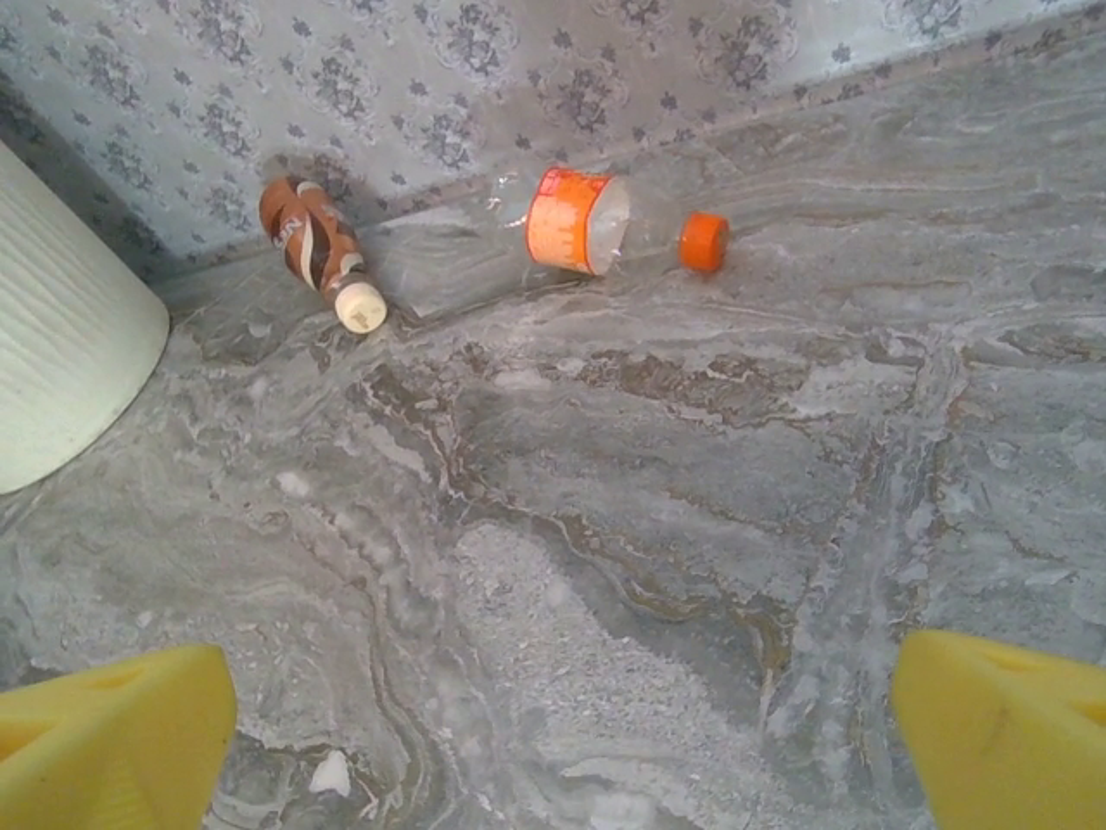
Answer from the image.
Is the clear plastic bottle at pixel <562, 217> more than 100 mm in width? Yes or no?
no
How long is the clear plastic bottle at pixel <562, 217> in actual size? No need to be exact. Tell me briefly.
Somewhere around 151 mm.
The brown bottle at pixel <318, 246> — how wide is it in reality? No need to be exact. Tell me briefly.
50 mm, roughly.
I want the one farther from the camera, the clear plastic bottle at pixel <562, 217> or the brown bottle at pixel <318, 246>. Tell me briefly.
I'd go with the brown bottle.
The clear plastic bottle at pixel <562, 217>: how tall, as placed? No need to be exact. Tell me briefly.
It's 57 mm tall.
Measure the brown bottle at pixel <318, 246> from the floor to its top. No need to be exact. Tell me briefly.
It's 63 mm tall.
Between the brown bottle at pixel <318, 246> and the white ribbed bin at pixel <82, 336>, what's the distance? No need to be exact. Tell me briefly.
My estimate is 199 mm.
